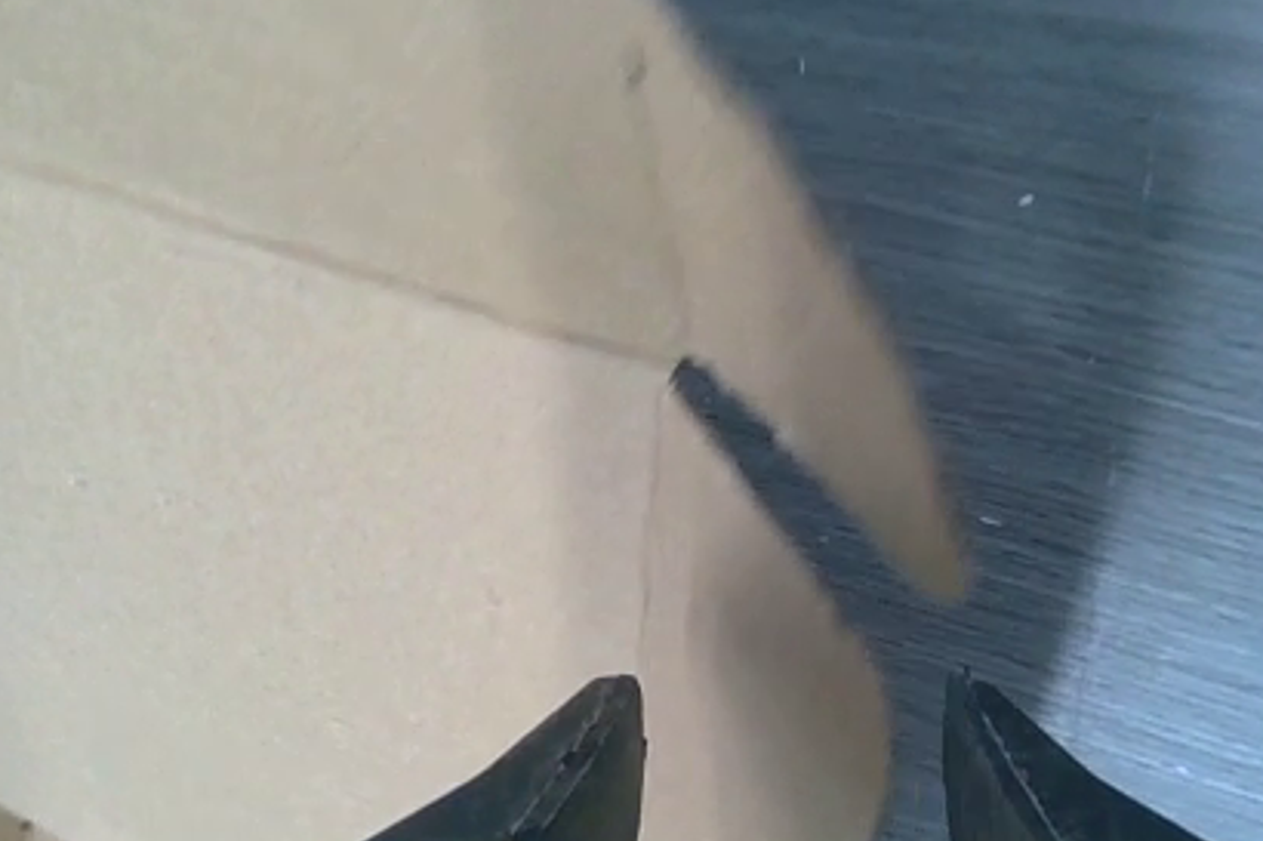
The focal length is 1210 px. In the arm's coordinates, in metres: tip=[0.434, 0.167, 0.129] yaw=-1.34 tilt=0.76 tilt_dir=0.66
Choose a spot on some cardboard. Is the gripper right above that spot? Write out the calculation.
Cardboard: pixel (294, 220)
Going straight down, the gripper lands at: (990, 535)
Gap right in the picture ≈ -0.165 m
Gap up in the picture ≈ 0.068 m
Picture right, in the arm's axes = (cos(yaw), sin(yaw)) = (cos(-1.34), sin(-1.34)) = (0.229, -0.973)
Picture up, in the arm's axes = (-sin(yaw), cos(yaw)) = (0.973, 0.229)
Move = gap right * picture right + gap up * picture up = -0.165 * (0.229, -0.973) + 0.068 * (0.973, 0.229) = (0.028, 0.176) m
Goal = tip + move = (0.434, 0.167) + (0.028, 0.176) = (0.462, 0.343) m
Distance to move = sqrt(0.028^2 + 0.176^2) = 0.178 m
Lined up (within 0.02 m)? 0.178 >= 0.02, so no
